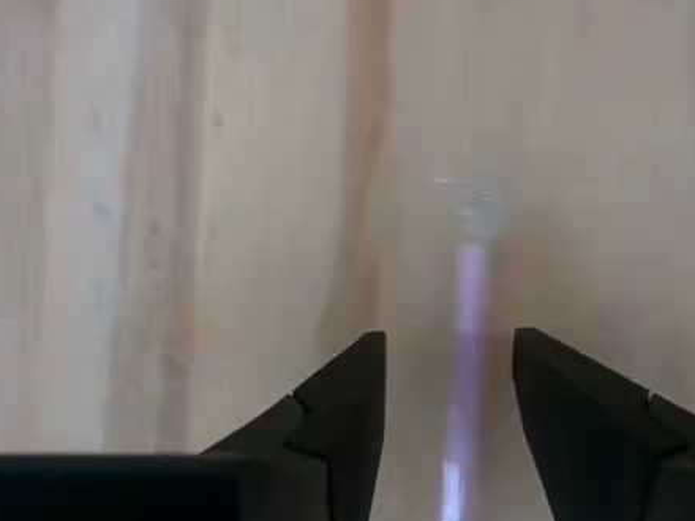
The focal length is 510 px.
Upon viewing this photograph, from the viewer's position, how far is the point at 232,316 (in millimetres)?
128

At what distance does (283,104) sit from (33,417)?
0.351 feet

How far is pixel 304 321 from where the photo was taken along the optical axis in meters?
0.12

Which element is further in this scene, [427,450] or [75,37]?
[75,37]

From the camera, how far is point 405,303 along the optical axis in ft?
0.38

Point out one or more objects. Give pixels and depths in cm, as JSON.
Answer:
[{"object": "utensil", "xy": [468, 316], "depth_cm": 11.0}]

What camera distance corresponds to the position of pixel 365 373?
0.267 feet

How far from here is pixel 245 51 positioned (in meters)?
0.13

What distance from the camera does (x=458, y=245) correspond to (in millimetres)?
111

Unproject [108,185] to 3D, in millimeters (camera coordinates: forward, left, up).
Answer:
(139, 62, 20)

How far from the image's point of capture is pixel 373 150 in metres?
0.12

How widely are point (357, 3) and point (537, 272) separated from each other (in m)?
0.07

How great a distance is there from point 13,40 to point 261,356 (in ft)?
0.37

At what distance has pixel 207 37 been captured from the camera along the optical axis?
0.13m

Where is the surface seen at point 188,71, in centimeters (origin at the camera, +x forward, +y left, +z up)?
(13.3, 4.0, 4.8)

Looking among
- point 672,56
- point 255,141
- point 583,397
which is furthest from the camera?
point 255,141

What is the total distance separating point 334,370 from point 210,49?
9.1 centimetres

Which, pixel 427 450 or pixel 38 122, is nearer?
pixel 427 450
